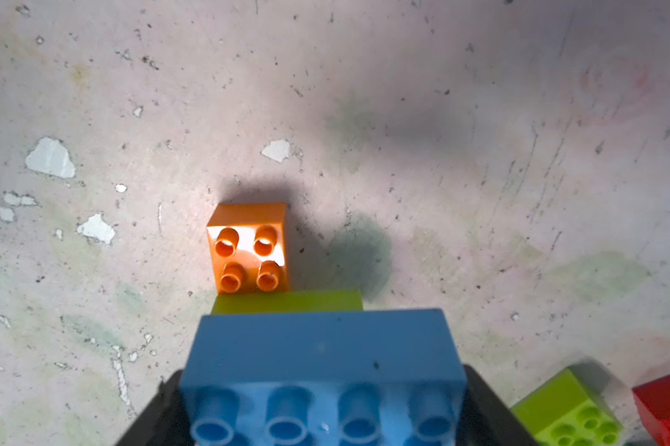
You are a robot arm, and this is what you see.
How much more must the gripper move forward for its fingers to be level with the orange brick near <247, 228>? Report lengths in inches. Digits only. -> 2.2
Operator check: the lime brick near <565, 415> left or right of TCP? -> right
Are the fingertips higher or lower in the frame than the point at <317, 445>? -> Higher
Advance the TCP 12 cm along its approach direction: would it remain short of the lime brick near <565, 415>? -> No
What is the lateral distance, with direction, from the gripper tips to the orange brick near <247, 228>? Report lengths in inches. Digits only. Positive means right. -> -1.0
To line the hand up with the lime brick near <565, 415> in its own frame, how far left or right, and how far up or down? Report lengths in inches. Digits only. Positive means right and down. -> (5.1, 4.1)
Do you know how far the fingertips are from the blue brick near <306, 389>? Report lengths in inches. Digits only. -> 0.7
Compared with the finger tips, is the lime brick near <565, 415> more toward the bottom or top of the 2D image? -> Bottom
